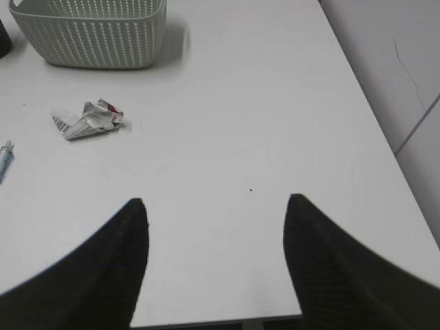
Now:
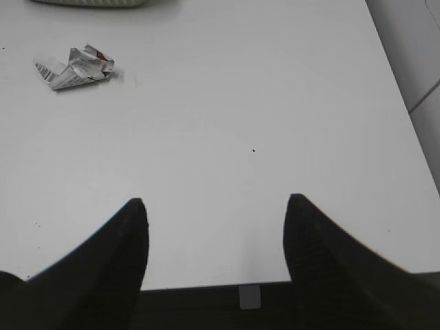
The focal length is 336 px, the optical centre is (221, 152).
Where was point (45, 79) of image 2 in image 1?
[60, 130]
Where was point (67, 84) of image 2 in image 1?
[80, 133]
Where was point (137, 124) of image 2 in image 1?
[143, 168]
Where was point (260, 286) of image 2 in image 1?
[263, 322]
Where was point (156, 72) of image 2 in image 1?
[161, 122]
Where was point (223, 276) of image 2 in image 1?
[226, 311]
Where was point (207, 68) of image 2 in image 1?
[207, 118]
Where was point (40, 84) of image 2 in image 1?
[56, 134]
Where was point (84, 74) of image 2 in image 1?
[96, 125]
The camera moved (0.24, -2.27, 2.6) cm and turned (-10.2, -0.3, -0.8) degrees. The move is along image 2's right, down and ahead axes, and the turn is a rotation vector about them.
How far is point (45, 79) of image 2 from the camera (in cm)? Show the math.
Same point in image 1: (60, 130)
Lens distortion: small
Corrected for the turn = (60, 130) rotated by (10.2, 0.3, 0.8) degrees = (58, 66)
Shift in x = 58 - 45 = 13 px
Pixels from centre = 58 - 221 = -163 px
Depth = (focal length * move right - pixels from centre * move ahead) / shift = (336 * 0.24 - (-163) * 2.6) / 13 = (80.64 - (-423.8)) / 13 = 504.44 / 13 = 38.8 cm
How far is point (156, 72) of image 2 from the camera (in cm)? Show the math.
Same point in image 1: (161, 122)
Lens distortion: small
Corrected for the turn = (161, 122) rotated by (10.2, 0.3, 0.8) degrees = (162, 59)
Shift in y = 59 - 72 = -13 px
Pixels from centre = 59 - 152 = -93 px
Depth = (focal length * move down - pixels from centre * move ahead) / shift = (336 * (-2.27) - (-93) * 2.6) / (-13) = (-762.72 - (-241.8)) / (-13) = -520.92 / (-13) = 40.1 cm
